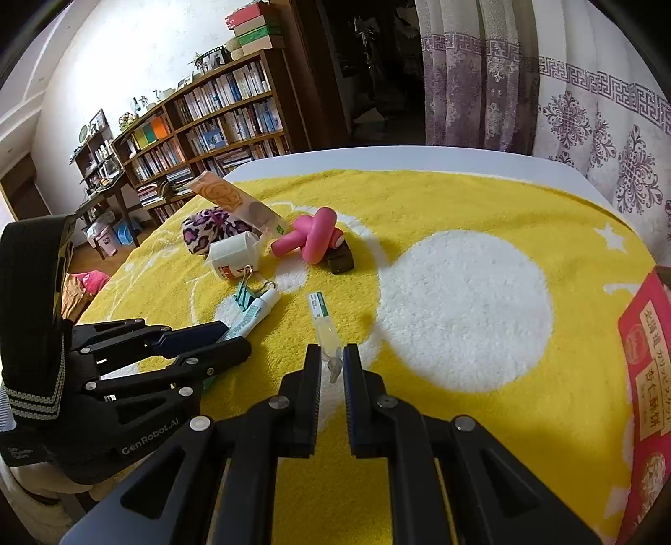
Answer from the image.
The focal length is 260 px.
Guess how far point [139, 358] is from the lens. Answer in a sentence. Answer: The camera is 13.3 centimetres from point [139, 358].
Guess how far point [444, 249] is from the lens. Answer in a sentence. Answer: The camera is 19.9 centimetres from point [444, 249].
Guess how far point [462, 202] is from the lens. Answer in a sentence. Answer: The camera is 24.6 centimetres from point [462, 202].
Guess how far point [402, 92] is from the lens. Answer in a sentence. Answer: The camera is 279.7 centimetres from point [402, 92].
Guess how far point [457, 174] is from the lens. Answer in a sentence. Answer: The camera is 29.8 centimetres from point [457, 174].
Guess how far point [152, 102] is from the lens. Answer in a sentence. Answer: The camera is 120.5 centimetres from point [152, 102].
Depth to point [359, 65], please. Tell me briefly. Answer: Close to 249.5 centimetres.
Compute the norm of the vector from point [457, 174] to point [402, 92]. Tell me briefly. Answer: roughly 370.8 centimetres
